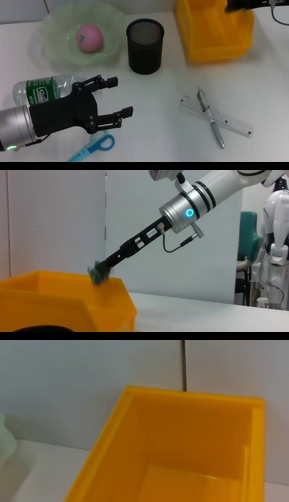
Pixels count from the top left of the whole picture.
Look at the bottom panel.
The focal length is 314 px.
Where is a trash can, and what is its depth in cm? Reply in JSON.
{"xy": [190, 464], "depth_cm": 37.5}
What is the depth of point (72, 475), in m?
0.41
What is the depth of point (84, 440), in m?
0.43
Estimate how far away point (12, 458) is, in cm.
44.9
